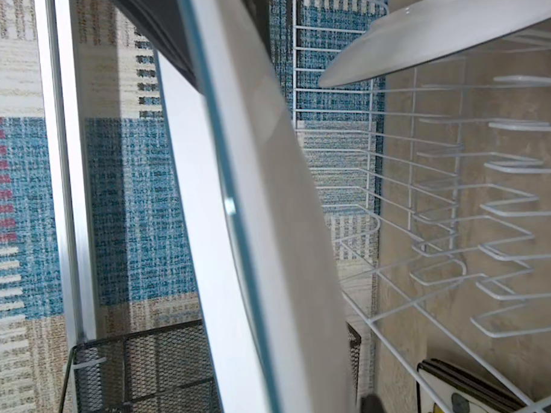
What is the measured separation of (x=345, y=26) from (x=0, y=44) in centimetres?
38.7

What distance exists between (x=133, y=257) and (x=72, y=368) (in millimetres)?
126

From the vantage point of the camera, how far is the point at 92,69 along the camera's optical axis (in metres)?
0.49

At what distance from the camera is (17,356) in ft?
1.76

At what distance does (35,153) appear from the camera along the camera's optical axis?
0.50 metres

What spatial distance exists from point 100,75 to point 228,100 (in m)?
0.48

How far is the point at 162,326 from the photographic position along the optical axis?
0.55 meters

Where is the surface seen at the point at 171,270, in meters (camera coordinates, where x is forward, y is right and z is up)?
(0.564, -0.128, -0.076)

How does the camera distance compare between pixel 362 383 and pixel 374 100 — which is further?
pixel 362 383

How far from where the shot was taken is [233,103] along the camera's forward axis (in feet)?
0.21

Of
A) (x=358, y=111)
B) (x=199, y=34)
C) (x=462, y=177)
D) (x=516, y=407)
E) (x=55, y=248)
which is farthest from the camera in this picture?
(x=358, y=111)

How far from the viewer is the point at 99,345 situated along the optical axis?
0.51m

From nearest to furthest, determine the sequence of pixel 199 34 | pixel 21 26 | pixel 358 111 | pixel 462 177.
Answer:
pixel 199 34, pixel 462 177, pixel 21 26, pixel 358 111

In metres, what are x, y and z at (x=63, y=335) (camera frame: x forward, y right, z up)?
(0.546, -0.243, -0.142)

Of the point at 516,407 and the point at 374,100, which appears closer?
the point at 516,407

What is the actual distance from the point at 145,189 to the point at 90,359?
18.8 centimetres

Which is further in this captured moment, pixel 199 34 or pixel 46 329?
pixel 46 329

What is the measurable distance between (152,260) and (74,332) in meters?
0.11

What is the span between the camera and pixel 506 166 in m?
0.32

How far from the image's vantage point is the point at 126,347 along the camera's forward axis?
0.52 meters

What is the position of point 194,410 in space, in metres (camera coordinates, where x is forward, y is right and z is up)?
(0.608, -0.106, -0.265)

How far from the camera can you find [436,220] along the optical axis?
0.43 meters

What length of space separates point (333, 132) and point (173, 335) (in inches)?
12.81
